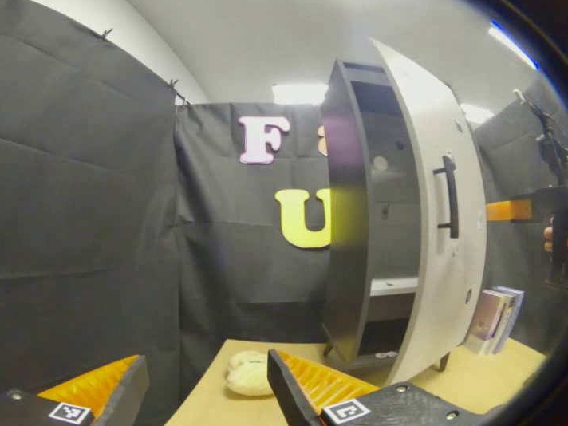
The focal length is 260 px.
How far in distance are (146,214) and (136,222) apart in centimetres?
6.8

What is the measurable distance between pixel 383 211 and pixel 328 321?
38.8cm

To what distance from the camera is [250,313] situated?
907mm

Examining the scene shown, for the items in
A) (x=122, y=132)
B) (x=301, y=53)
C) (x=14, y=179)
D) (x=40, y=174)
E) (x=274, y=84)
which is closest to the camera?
(x=14, y=179)

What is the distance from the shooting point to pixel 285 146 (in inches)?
47.55

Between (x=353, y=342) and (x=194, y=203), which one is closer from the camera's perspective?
(x=353, y=342)

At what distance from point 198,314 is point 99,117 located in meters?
0.890

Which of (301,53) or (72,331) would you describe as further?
(301,53)

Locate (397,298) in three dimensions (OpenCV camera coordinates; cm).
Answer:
(37.1, 28.3, 69.8)

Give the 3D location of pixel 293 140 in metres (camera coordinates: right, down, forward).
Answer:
(0.065, -0.401, 1.225)

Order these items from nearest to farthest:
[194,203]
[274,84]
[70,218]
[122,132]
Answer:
[70,218] < [122,132] < [194,203] < [274,84]

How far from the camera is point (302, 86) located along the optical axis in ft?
8.641

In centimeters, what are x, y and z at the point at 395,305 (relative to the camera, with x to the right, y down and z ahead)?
(36.7, 30.8, 69.7)

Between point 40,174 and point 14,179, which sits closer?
point 14,179

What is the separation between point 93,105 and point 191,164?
0.500 m

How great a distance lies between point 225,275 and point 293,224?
359mm

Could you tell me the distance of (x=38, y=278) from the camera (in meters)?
0.341

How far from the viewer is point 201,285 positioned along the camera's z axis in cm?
89.9

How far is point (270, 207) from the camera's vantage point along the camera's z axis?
106.8 centimetres

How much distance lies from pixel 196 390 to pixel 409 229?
30.10 inches

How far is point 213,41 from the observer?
5.632 ft

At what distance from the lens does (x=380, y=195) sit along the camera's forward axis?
2.451 feet

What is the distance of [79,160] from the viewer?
1.646 ft
